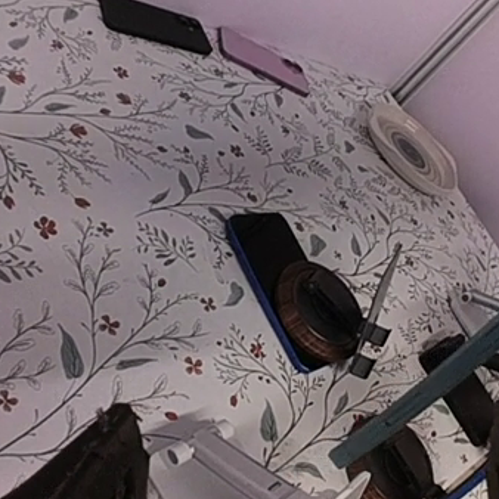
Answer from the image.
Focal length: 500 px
the dark phone seen at (266, 245) depth along approach from the fingertips: 298 mm
lateral gap from the jaws to the dark phone seen at (266, 245): 44 mm left
